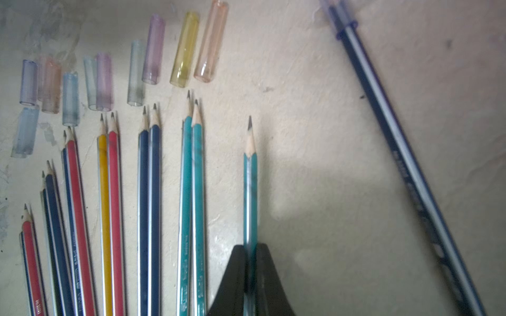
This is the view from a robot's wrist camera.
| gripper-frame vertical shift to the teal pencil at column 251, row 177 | up: 1.3 in |
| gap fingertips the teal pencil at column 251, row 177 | 1.6 in |
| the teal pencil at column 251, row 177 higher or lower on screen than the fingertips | higher |
